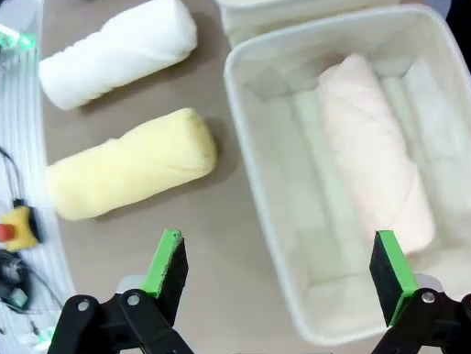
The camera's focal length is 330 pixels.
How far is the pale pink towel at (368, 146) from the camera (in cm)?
34.0
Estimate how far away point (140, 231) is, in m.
0.39
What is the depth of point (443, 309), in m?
0.10
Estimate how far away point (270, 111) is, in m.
0.40
